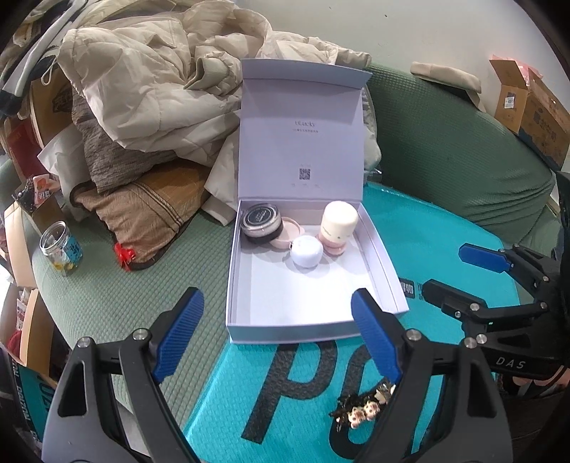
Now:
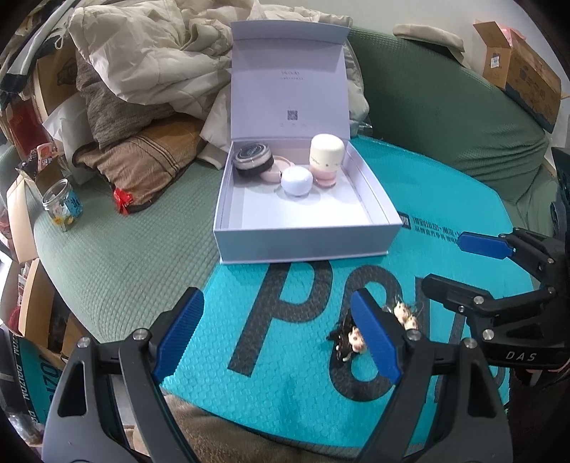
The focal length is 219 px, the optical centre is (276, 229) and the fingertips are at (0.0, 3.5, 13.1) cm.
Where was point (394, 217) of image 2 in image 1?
[401, 302]
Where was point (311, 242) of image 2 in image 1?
[319, 327]
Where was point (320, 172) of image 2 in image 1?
[331, 242]
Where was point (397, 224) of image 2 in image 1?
[405, 311]
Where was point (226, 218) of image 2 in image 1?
[235, 302]
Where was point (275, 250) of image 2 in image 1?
[285, 337]
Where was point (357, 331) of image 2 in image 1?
[356, 412]
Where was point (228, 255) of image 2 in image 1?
[238, 338]
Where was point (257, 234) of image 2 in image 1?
[270, 330]
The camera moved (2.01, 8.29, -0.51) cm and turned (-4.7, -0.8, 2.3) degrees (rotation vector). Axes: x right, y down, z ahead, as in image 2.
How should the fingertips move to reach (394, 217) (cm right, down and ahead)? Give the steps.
In image 1: (401, 302)
Lens distortion: too large to triangulate
Depth by eye ≈ 24.7 cm
Right of the camera ≈ 14.9 cm
Down from the camera ≈ -1.5 cm
Offset = (right, down, depth) − fingertips = (14.9, -1.5, 24.7) − (0.0, 3.5, 13.1) = (14.9, -5.0, 11.6) cm
Between the fingers? no
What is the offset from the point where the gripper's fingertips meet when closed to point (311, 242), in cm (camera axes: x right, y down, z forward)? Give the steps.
In image 1: (319, 327)
Lens distortion: too large to triangulate
Depth by eye ≈ 24.5 cm
Right of the camera = (x − centre x) × depth ÷ focal length = (311 − 276) × 24.5 ÷ 219 = 3.9 cm
Down from the camera = (y − centre y) × depth ÷ focal length = (242 − 229) × 24.5 ÷ 219 = 1.5 cm
Offset = (right, down, depth) − fingertips = (3.9, 1.5, 24.5) − (0.0, 3.5, 13.1) = (3.9, -2.0, 11.4) cm
Between the fingers? no
